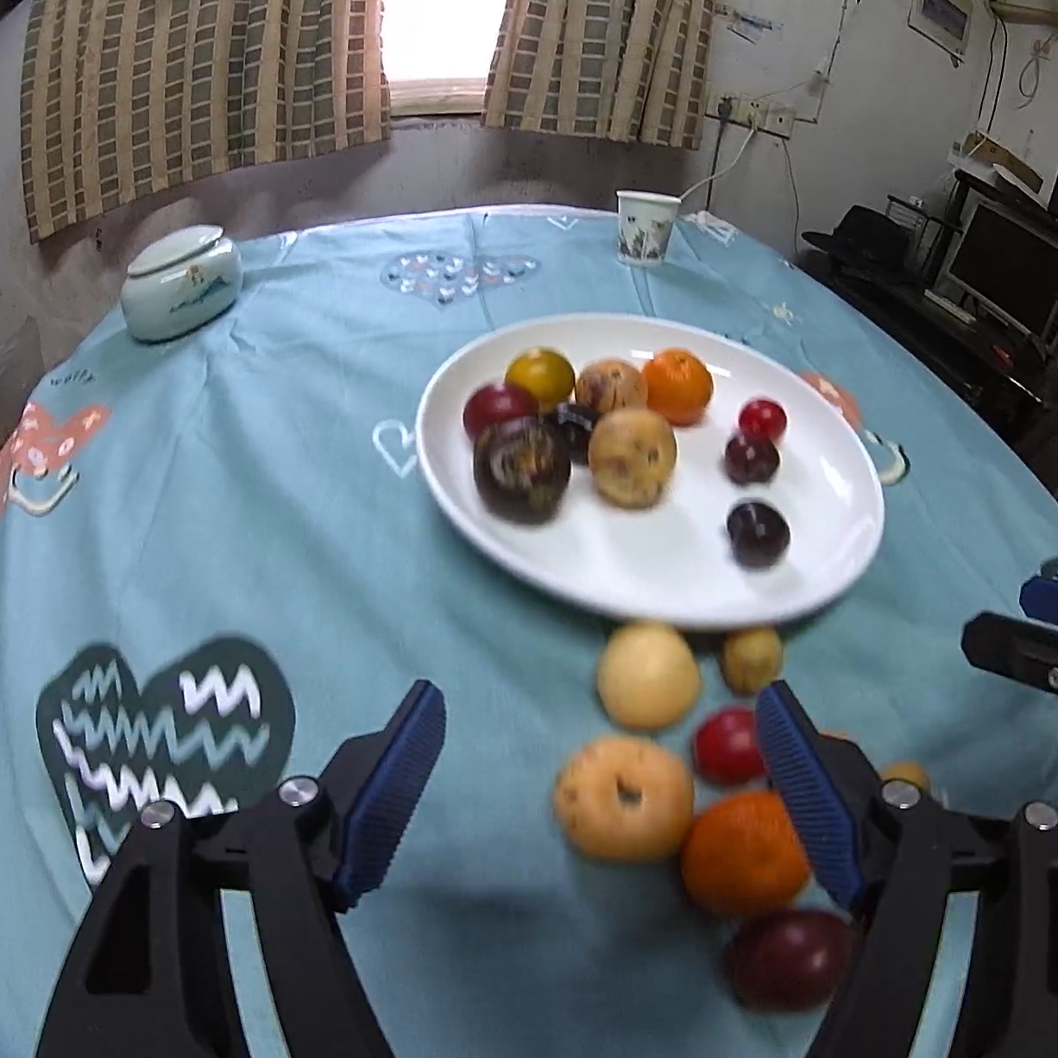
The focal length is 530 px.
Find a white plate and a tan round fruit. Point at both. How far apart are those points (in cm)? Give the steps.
White plate: pixel (668, 588), depth ~ 23.6 cm
Tan round fruit: pixel (633, 456), depth ~ 24.4 cm
Gap across the image ~ 6.2 cm
Depth gap = 24.4 - 23.6 = 0.8 cm
Distance = sqrt(gap across the image**2 + depth gap**2) = sqrt(6.2**2 + 0.8**2) = 6.3 cm
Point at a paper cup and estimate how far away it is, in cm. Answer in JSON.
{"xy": [648, 227], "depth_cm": 50.2}
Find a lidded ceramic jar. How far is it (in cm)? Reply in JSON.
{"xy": [180, 281], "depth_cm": 32.1}
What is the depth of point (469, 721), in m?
0.187
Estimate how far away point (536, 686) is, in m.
0.202
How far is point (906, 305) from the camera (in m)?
1.038
